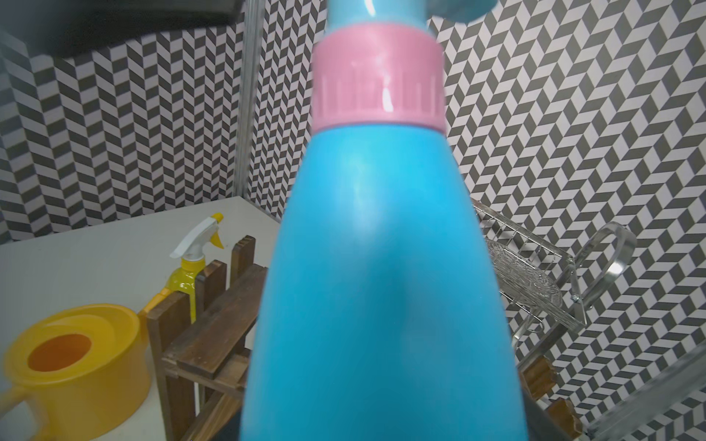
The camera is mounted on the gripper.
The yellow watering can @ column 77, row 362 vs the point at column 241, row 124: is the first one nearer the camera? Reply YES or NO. YES
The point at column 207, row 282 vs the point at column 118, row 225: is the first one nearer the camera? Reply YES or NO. YES
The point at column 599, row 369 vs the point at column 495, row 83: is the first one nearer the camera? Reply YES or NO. NO
